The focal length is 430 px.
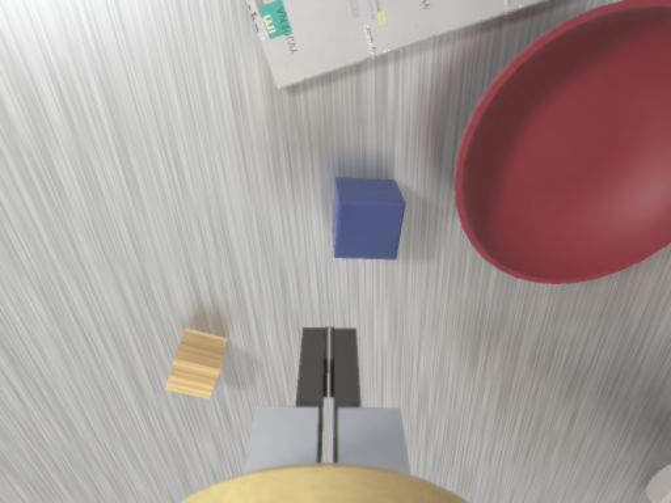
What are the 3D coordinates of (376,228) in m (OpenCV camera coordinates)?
(0.020, -0.011, 0.211)

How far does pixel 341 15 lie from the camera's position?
7.21 inches

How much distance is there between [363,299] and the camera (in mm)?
274

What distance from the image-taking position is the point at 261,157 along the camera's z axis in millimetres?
223

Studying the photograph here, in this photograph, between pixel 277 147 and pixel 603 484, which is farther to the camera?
pixel 603 484

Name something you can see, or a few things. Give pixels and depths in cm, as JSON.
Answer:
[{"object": "cube", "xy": [367, 218], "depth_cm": 20.8}, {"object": "bowl", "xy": [573, 149], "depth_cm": 22.5}]

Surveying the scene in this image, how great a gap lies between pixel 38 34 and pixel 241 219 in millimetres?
121

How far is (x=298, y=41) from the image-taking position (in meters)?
0.188

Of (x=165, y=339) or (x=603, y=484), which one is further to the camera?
(x=603, y=484)

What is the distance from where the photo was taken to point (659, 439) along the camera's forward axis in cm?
36.9

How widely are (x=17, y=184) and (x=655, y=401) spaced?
46.0 cm

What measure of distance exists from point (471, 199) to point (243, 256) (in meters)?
0.131

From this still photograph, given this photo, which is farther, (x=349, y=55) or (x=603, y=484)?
(x=603, y=484)

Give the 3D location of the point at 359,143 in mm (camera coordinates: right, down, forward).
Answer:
(12, -55, 222)

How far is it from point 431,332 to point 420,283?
0.042 metres

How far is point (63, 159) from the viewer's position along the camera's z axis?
8.59 inches

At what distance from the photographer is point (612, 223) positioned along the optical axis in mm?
235

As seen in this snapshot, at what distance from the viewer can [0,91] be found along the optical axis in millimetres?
200
